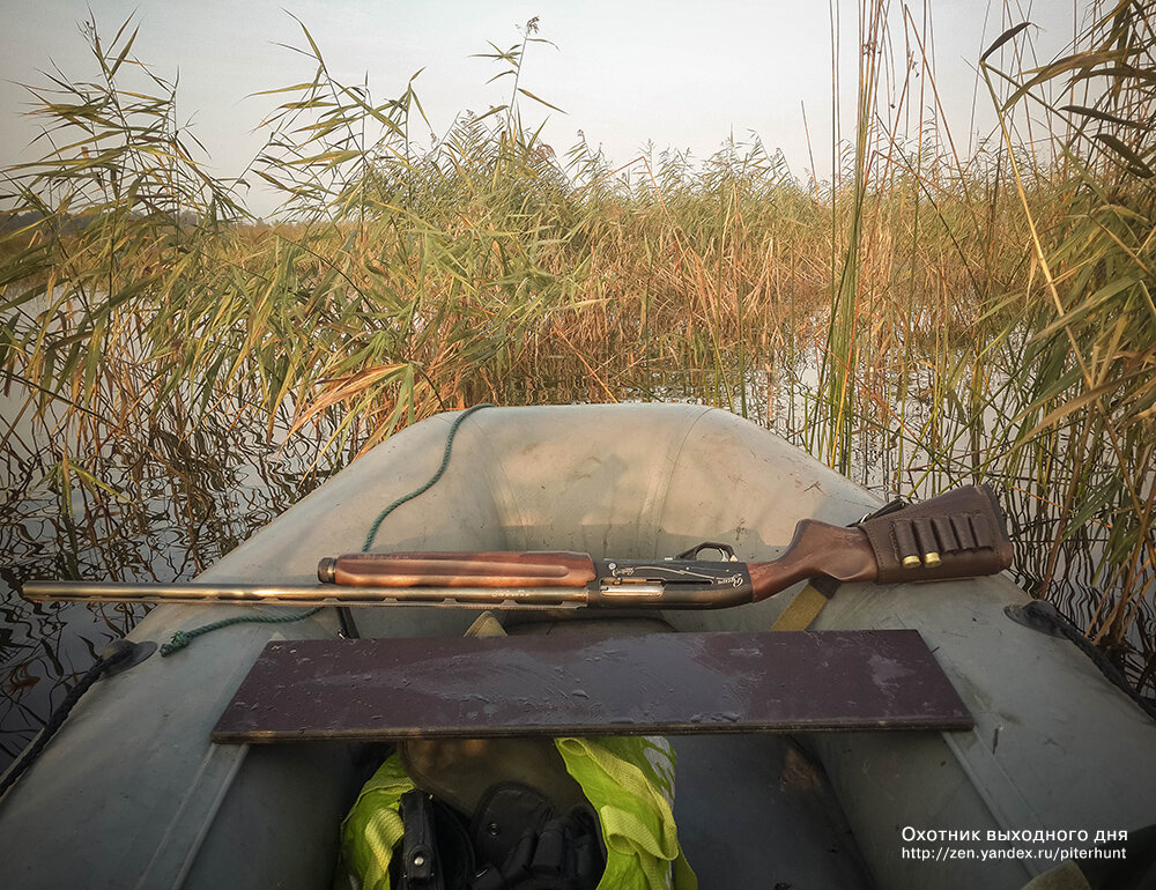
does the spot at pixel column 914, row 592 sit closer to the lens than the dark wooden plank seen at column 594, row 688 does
no
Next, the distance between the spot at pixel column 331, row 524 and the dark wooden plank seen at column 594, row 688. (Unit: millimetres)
Approximately 563 mm.
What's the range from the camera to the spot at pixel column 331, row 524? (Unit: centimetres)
141.7 cm.
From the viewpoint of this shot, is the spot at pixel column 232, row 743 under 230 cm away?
yes
